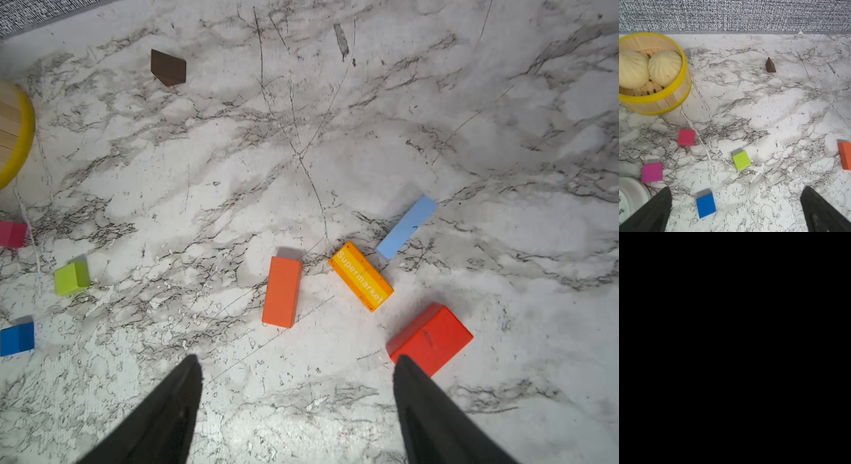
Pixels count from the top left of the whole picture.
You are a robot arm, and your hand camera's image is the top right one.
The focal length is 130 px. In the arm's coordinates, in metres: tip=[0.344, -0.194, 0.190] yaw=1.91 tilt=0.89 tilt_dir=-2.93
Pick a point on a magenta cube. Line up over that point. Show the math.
Magenta cube: at (652, 172)
Where the gripper would land: (719, 186)
Offset right in the image: about -0.125 m
Offset up in the image: about 0.024 m
Image right, in the arm's axes = (cos(yaw), sin(yaw)) = (cos(1.91), sin(1.91)) = (-0.333, 0.943)
Image up, in the arm's axes = (-sin(yaw), cos(yaw)) = (-0.943, -0.333)
Move = offset right * image right + offset up * image up = -0.125 * (-0.333, 0.943) + 0.024 * (-0.943, -0.333) = (0.019, -0.126) m
Target = tip + move = (0.344, -0.194) + (0.019, -0.126) = (0.363, -0.320) m
Distance to move = sqrt(0.019^2 + (-0.126)^2) = 0.127 m
Lined up already (within 0.02 m)? 0.127 >= 0.02, so no
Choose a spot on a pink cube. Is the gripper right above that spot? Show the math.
Pink cube: at (686, 137)
Where the gripper would land: (719, 186)
Offset right in the image: about -0.073 m
Offset up in the image: about 0.087 m
Image right, in the arm's axes = (cos(yaw), sin(yaw)) = (cos(1.91), sin(1.91)) = (-0.333, 0.943)
Image up, in the arm's axes = (-sin(yaw), cos(yaw)) = (-0.943, -0.333)
Move = offset right * image right + offset up * image up = -0.073 * (-0.333, 0.943) + 0.087 * (-0.943, -0.333) = (-0.058, -0.098) m
Target = tip + move = (0.344, -0.194) + (-0.058, -0.098) = (0.286, -0.292) m
Distance to move = sqrt((-0.058)^2 + (-0.098)^2) = 0.114 m
Lined up (within 0.02 m)? 0.114 >= 0.02, so no
